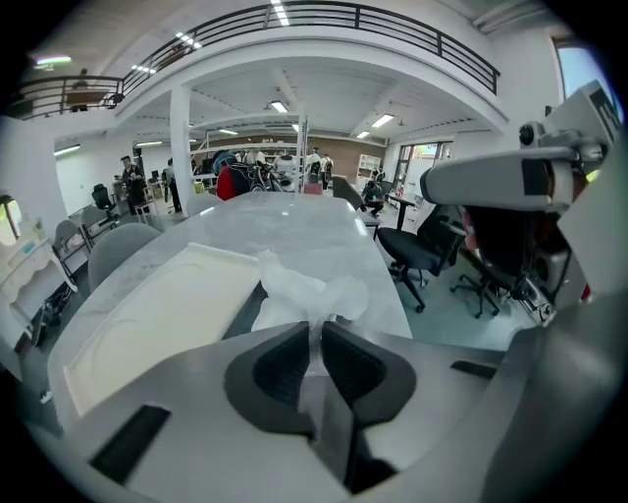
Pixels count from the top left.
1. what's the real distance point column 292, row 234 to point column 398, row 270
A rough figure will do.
Approx. 120 centimetres.
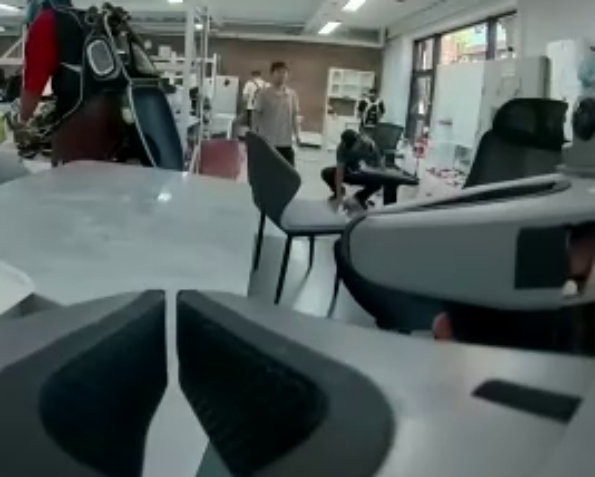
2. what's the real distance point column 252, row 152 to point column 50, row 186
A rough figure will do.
Approx. 103 centimetres.
